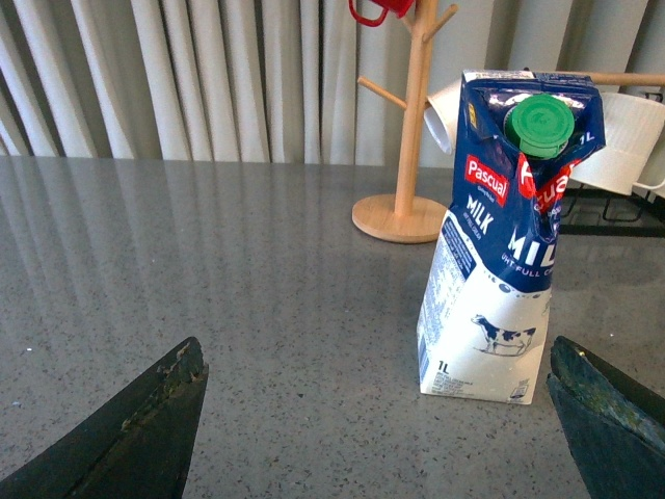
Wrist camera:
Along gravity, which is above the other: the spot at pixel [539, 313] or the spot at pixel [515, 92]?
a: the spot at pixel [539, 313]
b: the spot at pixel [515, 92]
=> b
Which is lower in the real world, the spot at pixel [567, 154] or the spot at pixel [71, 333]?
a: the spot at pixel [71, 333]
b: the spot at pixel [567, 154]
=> a
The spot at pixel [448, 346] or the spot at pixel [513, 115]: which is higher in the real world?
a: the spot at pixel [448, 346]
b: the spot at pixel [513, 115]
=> b
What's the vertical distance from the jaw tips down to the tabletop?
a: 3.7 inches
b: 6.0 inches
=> b
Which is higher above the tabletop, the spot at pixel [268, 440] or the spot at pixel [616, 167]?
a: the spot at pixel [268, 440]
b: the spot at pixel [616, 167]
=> b
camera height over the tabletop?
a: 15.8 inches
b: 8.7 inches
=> b
